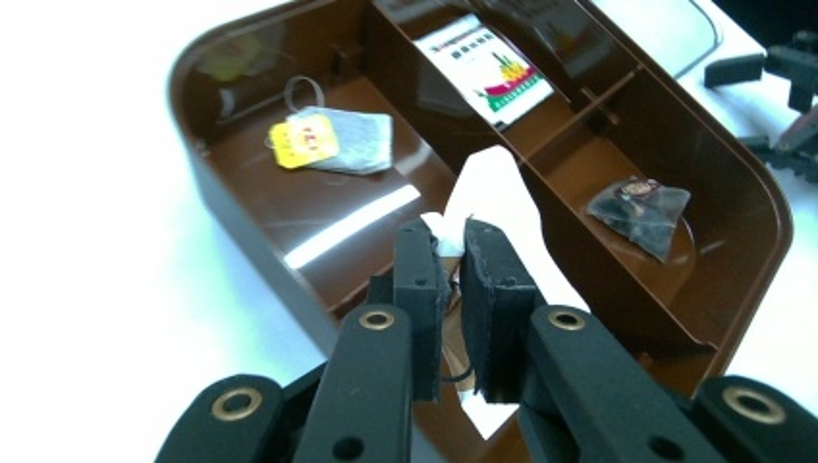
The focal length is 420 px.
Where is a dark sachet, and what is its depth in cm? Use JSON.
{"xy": [639, 211], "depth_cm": 25.2}
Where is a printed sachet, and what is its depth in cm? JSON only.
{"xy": [489, 74], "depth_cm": 28.3}
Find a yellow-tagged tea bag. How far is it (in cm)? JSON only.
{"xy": [332, 139], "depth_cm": 22.9}
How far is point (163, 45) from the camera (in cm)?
23.9
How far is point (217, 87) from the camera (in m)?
0.201
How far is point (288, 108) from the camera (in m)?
0.239
